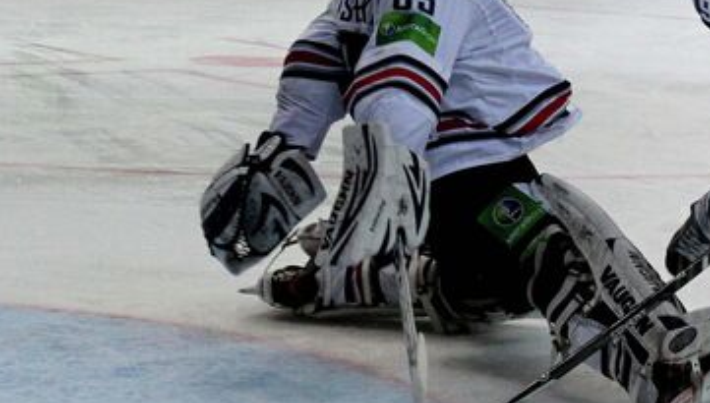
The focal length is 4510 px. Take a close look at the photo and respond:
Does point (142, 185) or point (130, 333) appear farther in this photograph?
point (142, 185)

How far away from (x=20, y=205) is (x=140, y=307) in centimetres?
211

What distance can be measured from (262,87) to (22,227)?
5.10 meters

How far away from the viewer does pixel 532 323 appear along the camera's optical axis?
9.04 metres

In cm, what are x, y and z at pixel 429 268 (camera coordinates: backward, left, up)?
(-870, -14, -13)

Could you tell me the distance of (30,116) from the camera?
1404 centimetres

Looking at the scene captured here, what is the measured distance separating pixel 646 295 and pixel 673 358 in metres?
0.30

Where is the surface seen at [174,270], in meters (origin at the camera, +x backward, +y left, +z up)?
(-9.81, 0.39, -0.15)

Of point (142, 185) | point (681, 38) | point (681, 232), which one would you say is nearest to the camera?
point (681, 232)

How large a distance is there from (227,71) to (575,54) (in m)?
2.09

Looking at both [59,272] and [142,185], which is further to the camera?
[142,185]

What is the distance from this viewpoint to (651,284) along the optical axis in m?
7.86

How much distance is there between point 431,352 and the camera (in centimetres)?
850

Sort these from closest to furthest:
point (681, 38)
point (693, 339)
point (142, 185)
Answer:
point (693, 339) < point (142, 185) < point (681, 38)

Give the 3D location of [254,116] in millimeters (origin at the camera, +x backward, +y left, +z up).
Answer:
(-14346, 319, 269)

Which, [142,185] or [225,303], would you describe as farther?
[142,185]

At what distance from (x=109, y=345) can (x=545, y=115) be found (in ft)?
3.03

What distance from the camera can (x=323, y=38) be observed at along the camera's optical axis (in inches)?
338

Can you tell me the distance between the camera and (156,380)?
7.95 m

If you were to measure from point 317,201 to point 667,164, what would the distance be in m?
4.35

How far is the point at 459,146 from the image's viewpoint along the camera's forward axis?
819 cm

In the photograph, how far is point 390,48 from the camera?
768cm

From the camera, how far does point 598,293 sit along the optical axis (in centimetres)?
783
